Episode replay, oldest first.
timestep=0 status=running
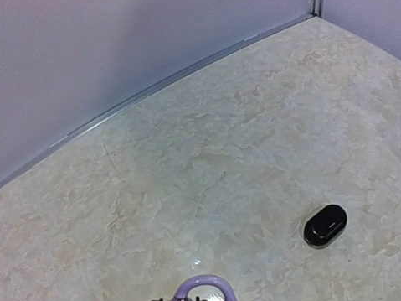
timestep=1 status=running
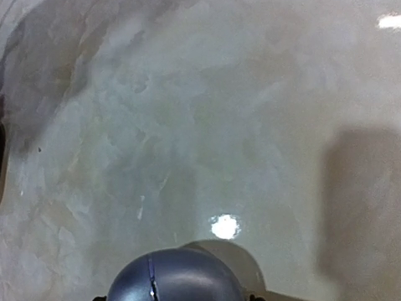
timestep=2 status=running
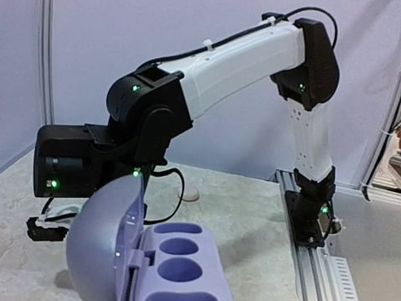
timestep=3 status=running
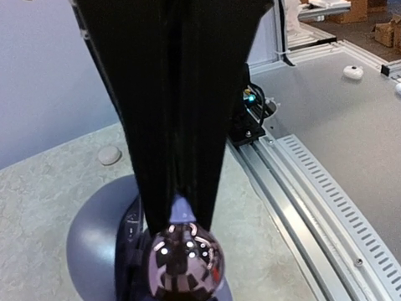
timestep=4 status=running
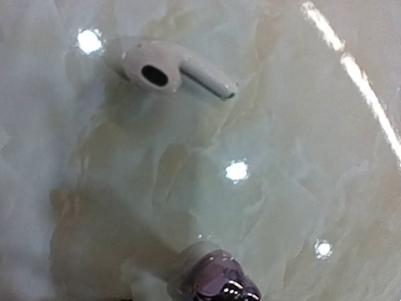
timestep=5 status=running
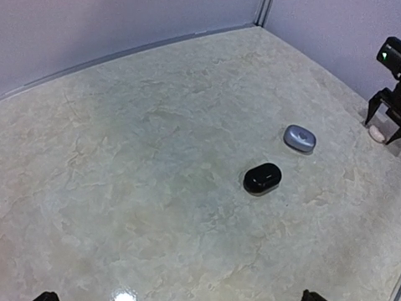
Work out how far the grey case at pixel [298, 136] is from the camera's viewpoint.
roughly 0.501 metres

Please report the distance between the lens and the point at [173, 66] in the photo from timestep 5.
roughly 0.614 metres

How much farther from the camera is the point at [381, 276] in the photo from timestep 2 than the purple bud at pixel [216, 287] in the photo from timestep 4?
0.393 metres

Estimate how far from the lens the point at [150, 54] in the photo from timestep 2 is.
roughly 0.728 metres

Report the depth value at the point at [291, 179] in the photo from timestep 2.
roughly 0.799 metres

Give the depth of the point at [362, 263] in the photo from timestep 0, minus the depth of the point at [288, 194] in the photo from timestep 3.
-0.122 metres

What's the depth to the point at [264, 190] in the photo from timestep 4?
roughly 0.095 metres

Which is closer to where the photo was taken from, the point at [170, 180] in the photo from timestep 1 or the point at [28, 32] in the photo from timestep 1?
the point at [170, 180] in the photo from timestep 1

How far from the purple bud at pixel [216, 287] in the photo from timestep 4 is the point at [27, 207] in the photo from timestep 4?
roughly 0.065 metres

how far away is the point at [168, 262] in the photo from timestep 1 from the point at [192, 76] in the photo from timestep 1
roughly 0.078 metres

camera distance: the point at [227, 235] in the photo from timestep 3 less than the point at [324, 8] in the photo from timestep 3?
yes

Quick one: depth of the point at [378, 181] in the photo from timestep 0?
roughly 0.383 metres

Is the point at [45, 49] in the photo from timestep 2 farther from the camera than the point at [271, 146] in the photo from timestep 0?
yes

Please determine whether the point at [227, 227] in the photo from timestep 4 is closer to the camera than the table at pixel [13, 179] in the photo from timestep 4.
no

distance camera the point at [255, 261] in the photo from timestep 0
roughly 0.339 metres

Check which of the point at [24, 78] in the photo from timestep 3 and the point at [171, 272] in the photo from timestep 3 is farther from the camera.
the point at [24, 78] in the photo from timestep 3

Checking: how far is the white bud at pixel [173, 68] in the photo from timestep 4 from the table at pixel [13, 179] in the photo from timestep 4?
roughly 0.055 metres

